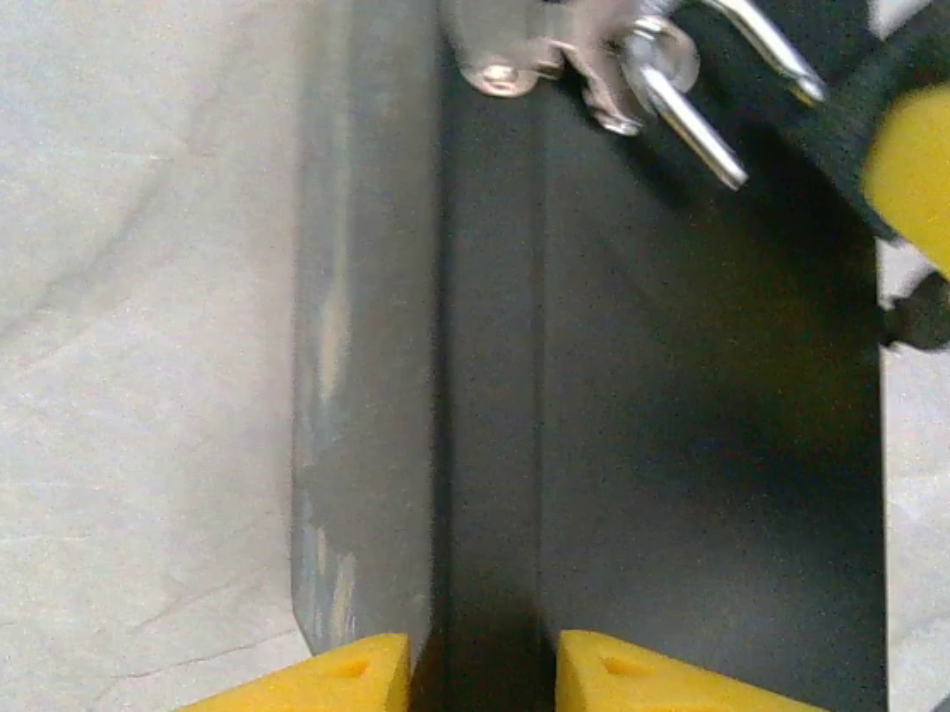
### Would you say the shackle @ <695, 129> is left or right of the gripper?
right

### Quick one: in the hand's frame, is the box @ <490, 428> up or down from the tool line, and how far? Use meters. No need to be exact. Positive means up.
0.03

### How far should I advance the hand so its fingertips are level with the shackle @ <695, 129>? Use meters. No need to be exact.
0.04

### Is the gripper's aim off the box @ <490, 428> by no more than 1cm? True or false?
false

